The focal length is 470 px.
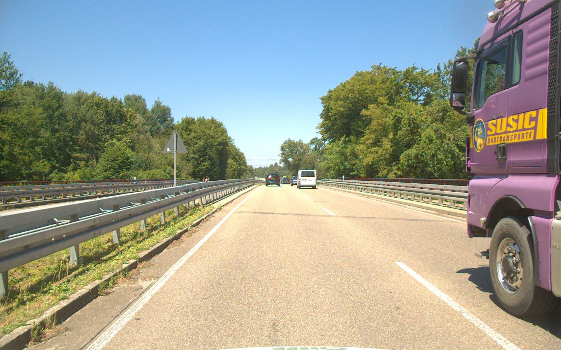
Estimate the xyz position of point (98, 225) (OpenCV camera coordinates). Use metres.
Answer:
(-2.95, 0.81, 7.45)

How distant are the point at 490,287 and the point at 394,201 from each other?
54.8 ft

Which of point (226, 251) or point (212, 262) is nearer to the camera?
point (212, 262)

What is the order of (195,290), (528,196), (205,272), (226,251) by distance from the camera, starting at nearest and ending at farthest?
(528,196) → (195,290) → (205,272) → (226,251)

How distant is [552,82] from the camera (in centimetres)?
459

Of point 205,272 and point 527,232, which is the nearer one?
point 527,232

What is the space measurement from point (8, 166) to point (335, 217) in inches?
1656

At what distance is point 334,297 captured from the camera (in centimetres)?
552

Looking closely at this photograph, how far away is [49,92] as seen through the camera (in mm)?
75510

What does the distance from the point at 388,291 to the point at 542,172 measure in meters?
2.22

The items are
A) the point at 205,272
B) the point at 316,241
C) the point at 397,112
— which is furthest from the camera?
the point at 397,112

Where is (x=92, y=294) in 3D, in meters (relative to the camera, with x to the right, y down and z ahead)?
(-2.20, 1.33, 5.37)

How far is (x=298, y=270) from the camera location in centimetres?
703

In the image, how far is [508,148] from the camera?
18.1ft

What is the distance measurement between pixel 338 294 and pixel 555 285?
91.5 inches

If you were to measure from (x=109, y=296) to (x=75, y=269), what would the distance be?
1314 mm

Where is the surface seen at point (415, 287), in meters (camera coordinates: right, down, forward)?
(1.69, 1.42, 6.10)

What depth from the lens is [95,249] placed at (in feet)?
26.6

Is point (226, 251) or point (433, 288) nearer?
point (433, 288)

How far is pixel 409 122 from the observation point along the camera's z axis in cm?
5534

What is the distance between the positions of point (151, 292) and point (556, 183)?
4635 mm

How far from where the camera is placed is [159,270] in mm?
7096

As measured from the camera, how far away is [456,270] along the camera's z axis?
7.08 meters
